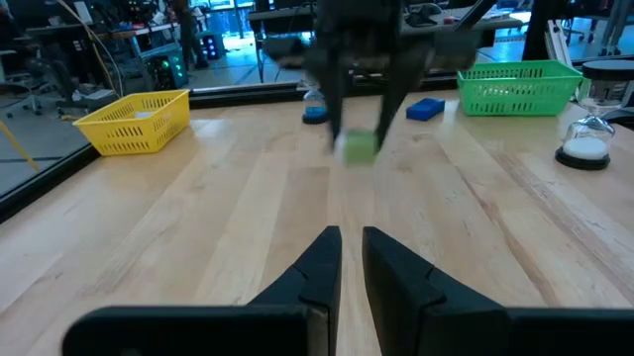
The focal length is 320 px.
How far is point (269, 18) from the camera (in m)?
0.98
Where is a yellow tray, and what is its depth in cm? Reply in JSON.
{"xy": [131, 128], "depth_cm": 43.7}
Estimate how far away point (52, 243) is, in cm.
29.9
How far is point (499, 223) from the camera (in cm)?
26.3
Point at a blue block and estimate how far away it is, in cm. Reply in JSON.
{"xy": [423, 110], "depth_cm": 47.2}
